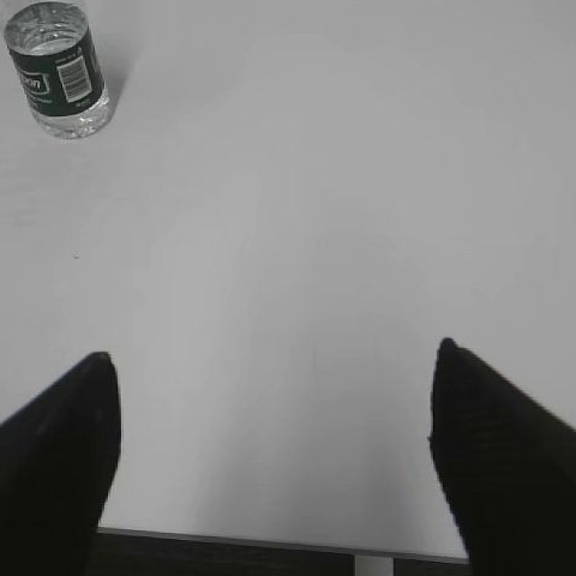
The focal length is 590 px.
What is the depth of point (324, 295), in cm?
38.7
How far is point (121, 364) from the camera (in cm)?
35.5
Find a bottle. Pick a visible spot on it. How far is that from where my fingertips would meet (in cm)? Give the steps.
Where the fingertips would meet: at (277, 389), depth ≈ 12.1 cm
Bottle: at (47, 35), depth ≈ 39.0 cm
Forward = object depth - fingertip depth = 39.0 - 12.1 = 26.9 cm
Right of the fingertips ≈ -15.4 cm
Down from the fingertips ≈ -17.7 cm
Straight-line distance = √(forward² + right² + down²) = √(26.9² + (-15.4)² + (-17.7)²) = 35.7 cm
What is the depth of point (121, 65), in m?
0.52
